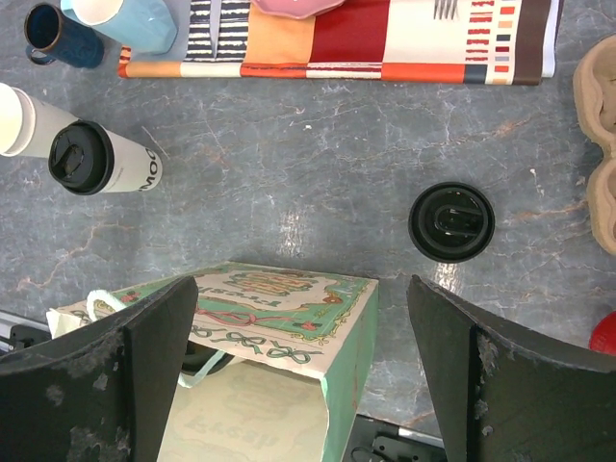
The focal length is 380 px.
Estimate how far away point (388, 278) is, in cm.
46.1
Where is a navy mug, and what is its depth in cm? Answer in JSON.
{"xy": [54, 36], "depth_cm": 53.8}
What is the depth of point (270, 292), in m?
0.32
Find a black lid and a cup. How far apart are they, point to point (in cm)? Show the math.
Black lid: at (452, 216), depth ≈ 40.0 cm
Cup: at (92, 161), depth ≈ 42.6 cm
Gap in the image plane ≈ 40.5 cm
Depth gap = 42.6 - 40.0 = 2.6 cm
Total distance = √(gap in the image plane² + depth gap²) = √(40.5² + 2.6²) = 40.6 cm
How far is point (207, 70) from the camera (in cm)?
51.2
